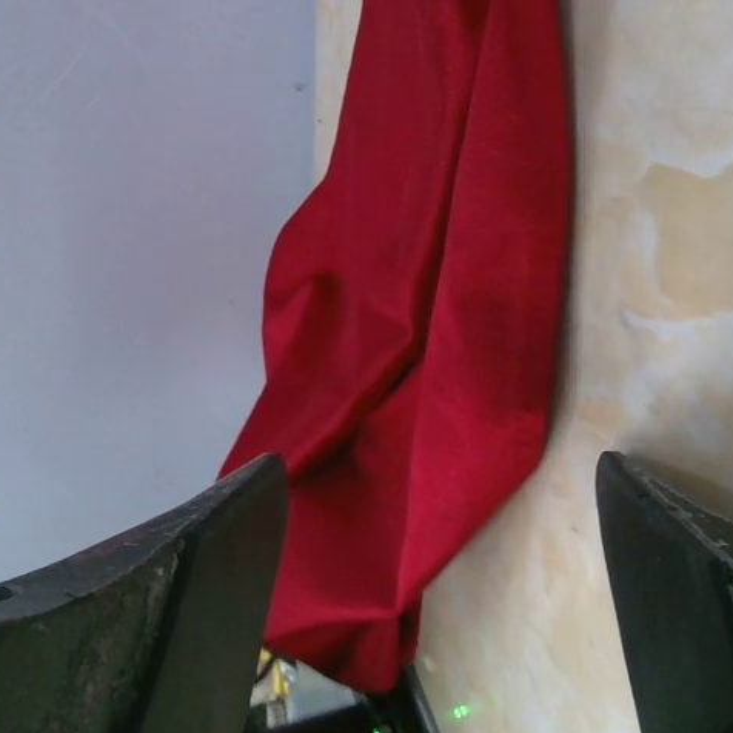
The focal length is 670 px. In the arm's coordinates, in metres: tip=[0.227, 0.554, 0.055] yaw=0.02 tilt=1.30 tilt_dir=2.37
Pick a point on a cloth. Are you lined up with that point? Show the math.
Cloth: at (421, 247)
Going straight down, the gripper lands at: (576, 452)
Gap right in the image ≈ -0.053 m
Gap up in the image ≈ 0.052 m
Image right, in the arm's axes = (cos(yaw), sin(yaw)) = (cos(0.02), sin(0.02)) = (1.000, 0.020)
Image up, in the arm's axes = (-sin(yaw), cos(yaw)) = (-0.020, 1.000)
Move = gap right × image right + gap up × image up = -0.053 × (1.000, 0.020) + 0.052 × (-0.020, 1.000) = (-0.054, 0.051) m
Target = tip + move = (0.227, 0.554) + (-0.054, 0.051) = (0.173, 0.605) m
Distance to move = √((-0.054)² + 0.051²) = 0.074 m
Lined up (within 0.02 m)? 0.074 ≥ 0.02, so no
